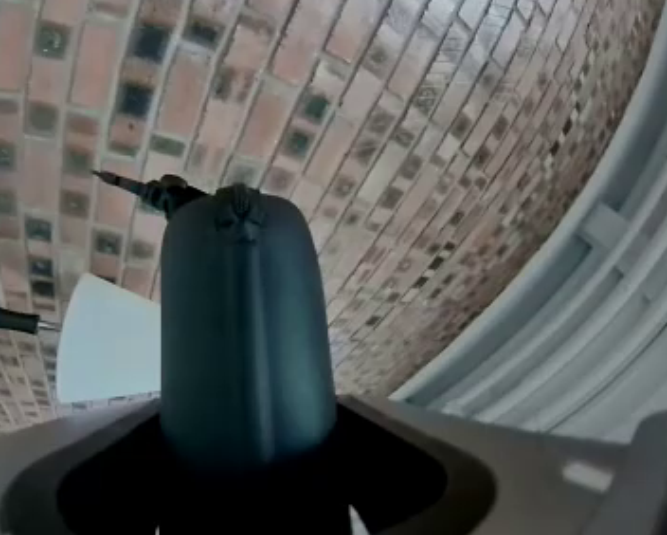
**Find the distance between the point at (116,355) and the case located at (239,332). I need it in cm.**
It comes to 37.9 centimetres.

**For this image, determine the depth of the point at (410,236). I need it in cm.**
Maybe 70.5 centimetres.

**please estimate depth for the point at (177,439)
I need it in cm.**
7.5 centimetres, roughly.

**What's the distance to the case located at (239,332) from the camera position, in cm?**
Looks like 8.3 centimetres.

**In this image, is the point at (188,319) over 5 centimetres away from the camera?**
Yes

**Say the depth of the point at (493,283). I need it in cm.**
Roughly 115.3 centimetres from the viewpoint.

